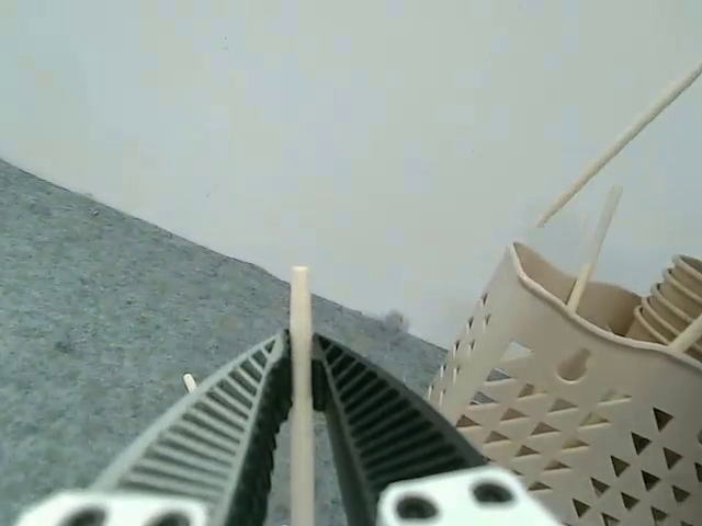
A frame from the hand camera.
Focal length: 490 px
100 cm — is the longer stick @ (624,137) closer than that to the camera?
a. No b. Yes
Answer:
b
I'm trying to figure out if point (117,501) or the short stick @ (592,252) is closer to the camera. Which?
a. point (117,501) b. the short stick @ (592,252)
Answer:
a
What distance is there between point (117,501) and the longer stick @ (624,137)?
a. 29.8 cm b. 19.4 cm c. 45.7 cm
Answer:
c
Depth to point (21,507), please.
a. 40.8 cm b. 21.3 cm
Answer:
b
